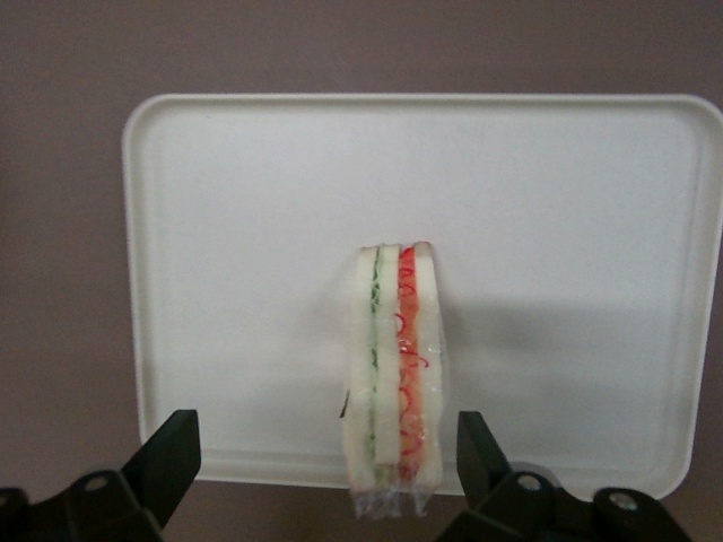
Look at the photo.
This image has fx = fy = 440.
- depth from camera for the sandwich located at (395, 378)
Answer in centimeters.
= 21.9
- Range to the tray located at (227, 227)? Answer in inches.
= 11.6
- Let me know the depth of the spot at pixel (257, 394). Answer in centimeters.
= 31.0
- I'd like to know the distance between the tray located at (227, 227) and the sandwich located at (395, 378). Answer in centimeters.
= 15.6
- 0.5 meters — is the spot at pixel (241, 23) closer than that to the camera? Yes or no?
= Yes.
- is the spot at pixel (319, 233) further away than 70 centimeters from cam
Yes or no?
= No.
